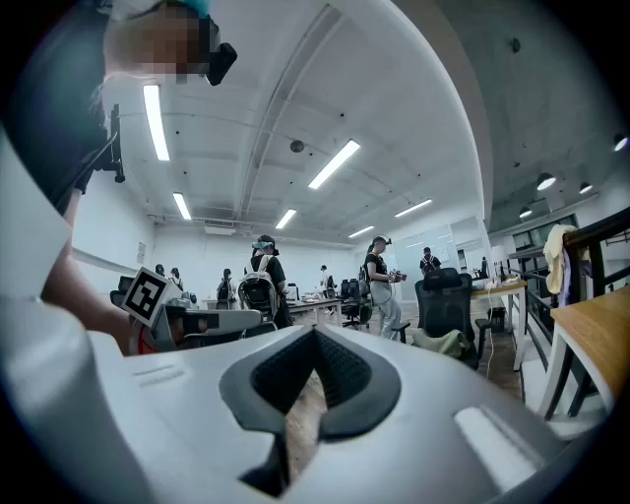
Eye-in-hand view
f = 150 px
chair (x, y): (449,296)
